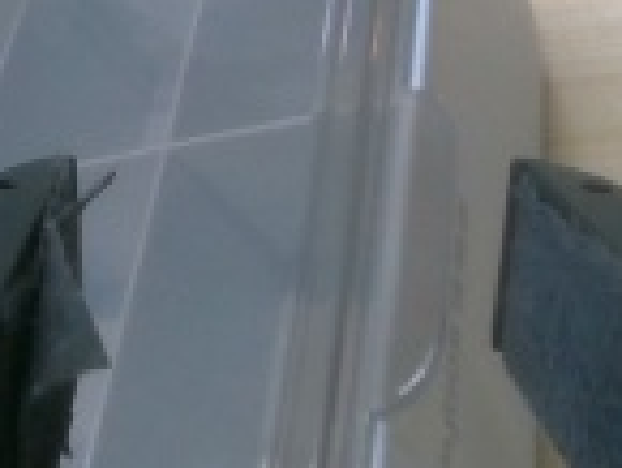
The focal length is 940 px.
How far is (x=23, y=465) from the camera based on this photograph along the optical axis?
77mm

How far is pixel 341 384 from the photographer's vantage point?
0.119m

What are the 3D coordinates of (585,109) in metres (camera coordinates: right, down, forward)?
(0.060, -0.028, 0.213)

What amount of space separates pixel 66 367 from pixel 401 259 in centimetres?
5.2

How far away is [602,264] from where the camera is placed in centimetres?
8.5

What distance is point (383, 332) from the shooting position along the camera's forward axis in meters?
0.121

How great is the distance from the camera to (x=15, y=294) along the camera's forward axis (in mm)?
75

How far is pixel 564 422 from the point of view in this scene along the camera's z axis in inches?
3.72

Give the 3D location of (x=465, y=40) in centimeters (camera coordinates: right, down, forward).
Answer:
(2.6, -3.3, 16.0)

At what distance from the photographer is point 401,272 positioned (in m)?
0.122

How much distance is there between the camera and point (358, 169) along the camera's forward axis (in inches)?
5.15

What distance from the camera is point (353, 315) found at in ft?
0.402

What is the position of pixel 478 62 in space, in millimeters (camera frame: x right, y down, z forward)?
(29, -30, 167)
